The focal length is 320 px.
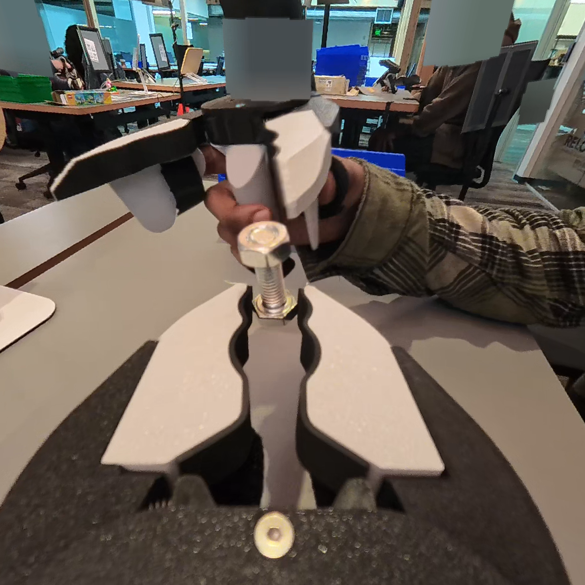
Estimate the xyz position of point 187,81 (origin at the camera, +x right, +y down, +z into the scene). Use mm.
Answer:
(-999, -1977, 3145)

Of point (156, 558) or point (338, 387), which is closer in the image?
point (156, 558)

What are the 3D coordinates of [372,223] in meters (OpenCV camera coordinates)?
(0.061, -0.052, 0.255)

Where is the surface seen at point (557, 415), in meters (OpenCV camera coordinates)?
(0.217, 0.102, 0.270)

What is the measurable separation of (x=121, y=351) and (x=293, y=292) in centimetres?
19.9

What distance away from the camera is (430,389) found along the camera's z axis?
0.265 feet

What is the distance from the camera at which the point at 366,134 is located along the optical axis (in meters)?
2.20

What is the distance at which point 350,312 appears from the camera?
0.360 feet

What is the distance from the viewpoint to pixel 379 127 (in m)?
1.85

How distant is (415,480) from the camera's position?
6.0cm

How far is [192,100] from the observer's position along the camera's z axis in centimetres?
314.9

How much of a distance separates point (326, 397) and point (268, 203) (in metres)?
0.17

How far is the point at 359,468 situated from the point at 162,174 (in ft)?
0.68

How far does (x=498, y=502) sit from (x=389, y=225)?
0.23 m

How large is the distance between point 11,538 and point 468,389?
0.32m

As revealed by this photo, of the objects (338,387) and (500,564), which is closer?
(500,564)

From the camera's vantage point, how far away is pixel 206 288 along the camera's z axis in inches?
15.46

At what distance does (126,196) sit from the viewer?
19.7cm

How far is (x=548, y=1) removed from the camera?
401.5 cm

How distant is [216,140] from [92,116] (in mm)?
2381
